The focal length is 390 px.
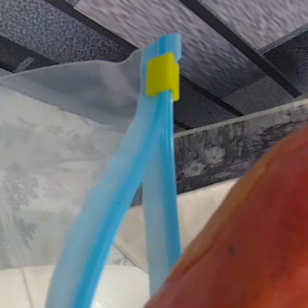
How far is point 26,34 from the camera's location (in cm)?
48.6

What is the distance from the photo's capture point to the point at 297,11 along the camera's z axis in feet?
1.906

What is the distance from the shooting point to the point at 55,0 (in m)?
0.453

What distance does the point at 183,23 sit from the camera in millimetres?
548

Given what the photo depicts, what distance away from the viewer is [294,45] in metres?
0.645

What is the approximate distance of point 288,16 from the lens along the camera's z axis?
587 mm
